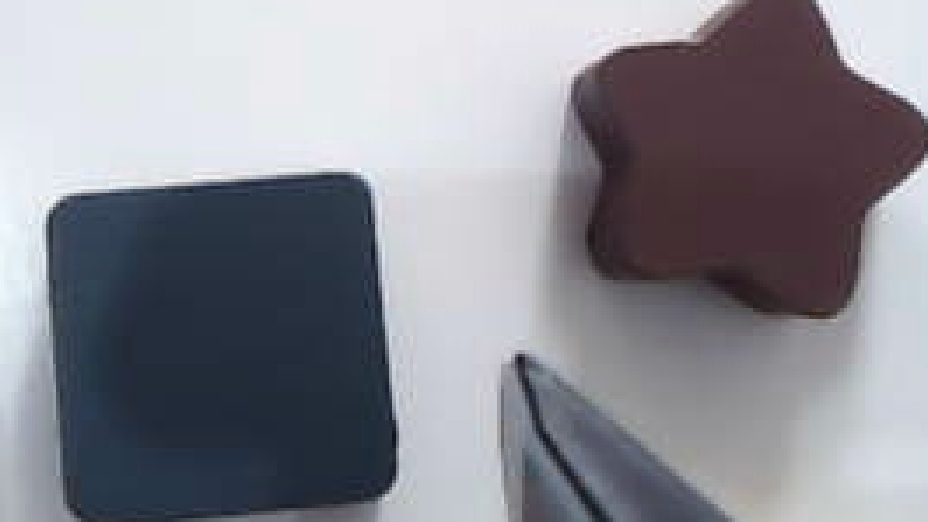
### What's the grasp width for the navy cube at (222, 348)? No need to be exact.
3 cm

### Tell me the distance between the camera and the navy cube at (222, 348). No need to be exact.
15 cm

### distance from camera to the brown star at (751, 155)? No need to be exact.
16 cm

